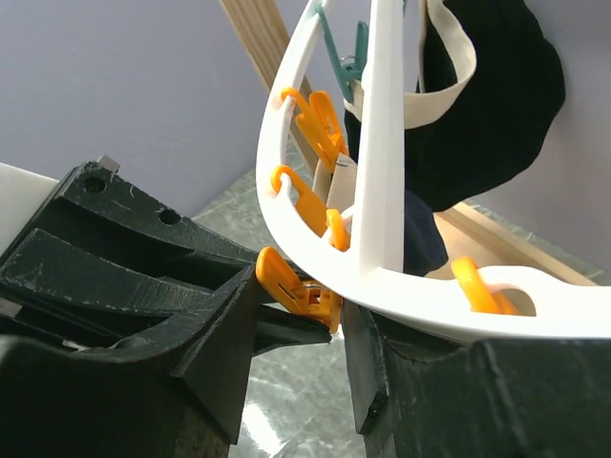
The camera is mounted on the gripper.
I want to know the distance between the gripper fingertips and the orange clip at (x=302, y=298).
13 millimeters
